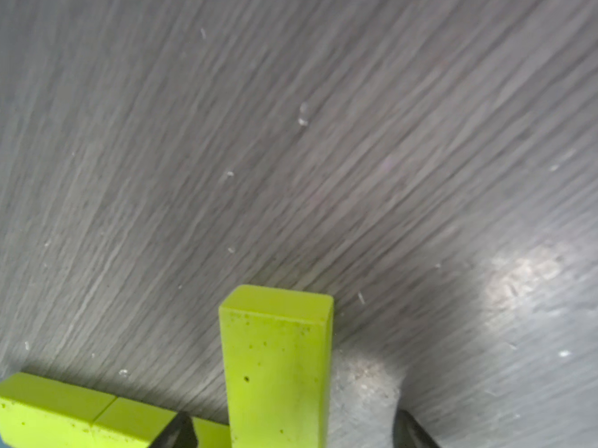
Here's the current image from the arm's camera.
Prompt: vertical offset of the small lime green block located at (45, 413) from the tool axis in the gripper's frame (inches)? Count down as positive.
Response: +0.9

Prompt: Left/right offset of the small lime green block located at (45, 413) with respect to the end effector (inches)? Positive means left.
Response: +4.2

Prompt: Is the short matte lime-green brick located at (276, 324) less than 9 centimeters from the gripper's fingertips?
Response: yes

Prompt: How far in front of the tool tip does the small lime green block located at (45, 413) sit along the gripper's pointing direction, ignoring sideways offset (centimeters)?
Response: 2.1

